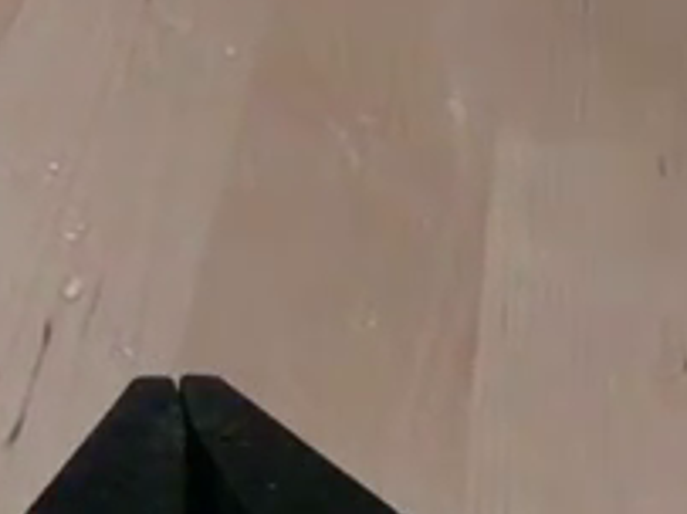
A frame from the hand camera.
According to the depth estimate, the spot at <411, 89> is 0.221 m from the camera.
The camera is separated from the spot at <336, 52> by 0.220 m.
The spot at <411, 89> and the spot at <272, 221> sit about 0.048 m from each other.
